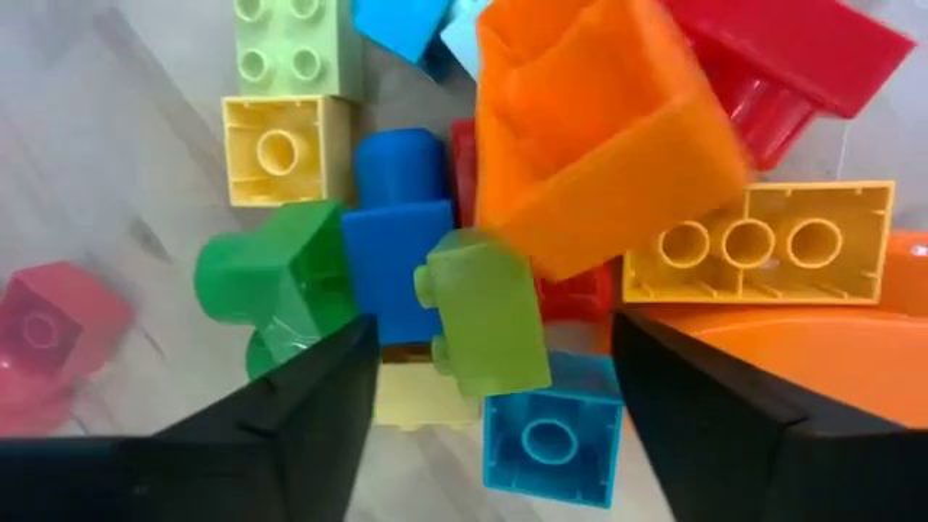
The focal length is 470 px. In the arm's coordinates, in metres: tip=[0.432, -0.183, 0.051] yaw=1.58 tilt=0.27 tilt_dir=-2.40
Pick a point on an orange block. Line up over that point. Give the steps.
Orange block: pixel (611, 154)
Going straight down, the gripper lands at: (507, 341)
Gap right in the image ≈ 0.016 m
Gap up in the image ≈ 0.040 m
Image right, in the arm's axes = (cos(yaw), sin(yaw)) = (cos(1.58), sin(1.58)) = (-0.009, 1.000)
Image up, in the arm's axes = (-sin(yaw), cos(yaw)) = (-1.000, -0.009)
Move = gap right × image right + gap up × image up = 0.016 × (-0.009, 1.000) + 0.040 × (-1.000, -0.009) = (-0.040, 0.016) m
New position = tip + move = (0.432, -0.183) + (-0.040, 0.016) = (0.392, -0.167) m
Length of the move = √((-0.040)² + 0.016²) = 0.043 m
Lined up before moving (within 0.02 m)? 0.043 ≥ 0.02, so no
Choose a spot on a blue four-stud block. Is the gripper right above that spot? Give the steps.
Blue four-stud block: pixel (553, 427)
Going straight down, the gripper lands at: (507, 341)
Gap right in the image ≈ 0.012 m
Gap up in the image ≈ -0.023 m
Image right, in the arm's axes = (cos(yaw), sin(yaw)) = (cos(1.58), sin(1.58)) = (-0.009, 1.000)
Image up, in the arm's axes = (-sin(yaw), cos(yaw)) = (-1.000, -0.009)
Move = gap right × image right + gap up × image up = 0.012 × (-0.009, 1.000) + (-0.023) × (-1.000, -0.009) = (0.023, 0.012) m
New position = tip + move = (0.432, -0.183) + (0.023, 0.012) = (0.455, -0.171) m
Length of the move = √(0.023² + 0.012²) = 0.026 m
Lined up (within 0.02 m)? 0.026 ≥ 0.02, so no
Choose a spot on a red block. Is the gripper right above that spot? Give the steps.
Red block: pixel (801, 58)
Going straight down, the gripper lands at: (507, 341)
Gap right in the image ≈ 0.064 m
Gap up in the image ≈ 0.064 m
Image right, in the arm's axes = (cos(yaw), sin(yaw)) = (cos(1.58), sin(1.58)) = (-0.009, 1.000)
Image up, in the arm's axes = (-sin(yaw), cos(yaw)) = (-1.000, -0.009)
Move = gap right × image right + gap up × image up = 0.064 × (-0.009, 1.000) + 0.064 × (-1.000, -0.009) = (-0.065, 0.063) m
New position = tip + move = (0.432, -0.183) + (-0.065, 0.063) = (0.367, -0.120) m
Length of the move = √((-0.065)² + 0.063²) = 0.091 m
Lined up (within 0.02 m)? 0.091 ≥ 0.02, so no
